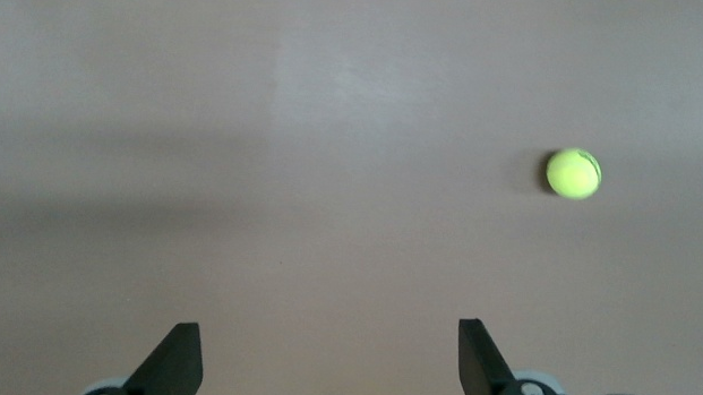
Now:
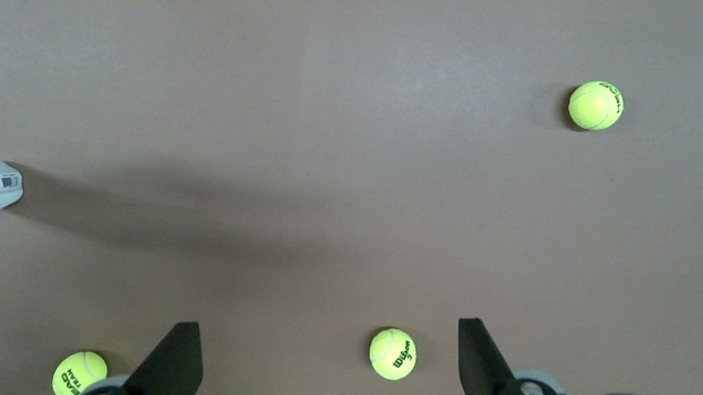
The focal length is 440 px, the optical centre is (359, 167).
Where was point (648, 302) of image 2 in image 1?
[615, 346]
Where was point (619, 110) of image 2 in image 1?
[598, 181]
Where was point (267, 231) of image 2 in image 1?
[238, 332]
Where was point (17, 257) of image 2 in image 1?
out of view
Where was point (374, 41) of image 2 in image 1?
[348, 113]
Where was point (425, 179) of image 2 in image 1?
[408, 256]
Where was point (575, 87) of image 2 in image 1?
[551, 151]
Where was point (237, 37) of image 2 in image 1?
[186, 115]
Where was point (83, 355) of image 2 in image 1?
out of view
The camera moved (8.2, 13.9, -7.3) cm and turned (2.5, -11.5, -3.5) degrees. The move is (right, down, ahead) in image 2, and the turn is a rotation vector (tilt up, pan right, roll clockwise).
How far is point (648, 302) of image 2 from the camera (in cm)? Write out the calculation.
Same point in image 1: (615, 346)
Lens distortion: small
Corrected for the turn = (615, 346) rotated by (-2.5, 11.5, 3.5) degrees = (744, 420)
Shift in y = 420 - 302 = 118 px
Pixels from centre = 420 - 167 = 253 px
Depth = (focal length * move down - pixels from centre * move ahead) / shift = (440 * 13.9 - 253 * (-7.3)) / 118 = (6116 - (-1846.9)) / 118 = 7962.9 / 118 = 67.5 cm
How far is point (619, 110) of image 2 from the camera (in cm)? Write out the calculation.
Same point in image 1: (598, 181)
Lens distortion: small
Corrected for the turn = (598, 181) rotated by (-2.5, 11.5, 3.5) degrees = (727, 224)
Shift in y = 224 - 110 = 114 px
Pixels from centre = 224 - 167 = 57 px
Depth = (focal length * move down - pixels from centre * move ahead) / shift = (440 * 13.9 - 57 * (-7.3)) / 114 = (6116 - (-416.1)) / 114 = 6532.1 / 114 = 57.3 cm
